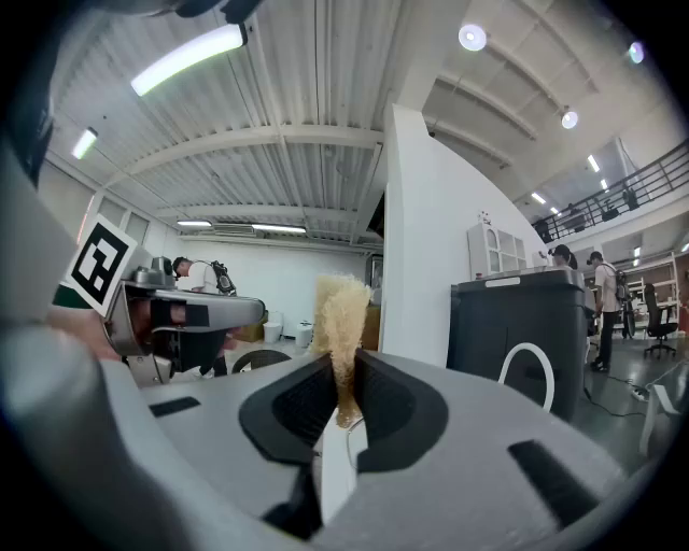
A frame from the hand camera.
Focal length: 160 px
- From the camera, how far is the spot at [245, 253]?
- about 443.2 centimetres
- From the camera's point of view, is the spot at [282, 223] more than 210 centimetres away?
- yep
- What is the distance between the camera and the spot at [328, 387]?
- about 8.5 centimetres
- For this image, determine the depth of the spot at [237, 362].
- about 109.0 centimetres
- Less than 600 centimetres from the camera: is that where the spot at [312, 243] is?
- yep
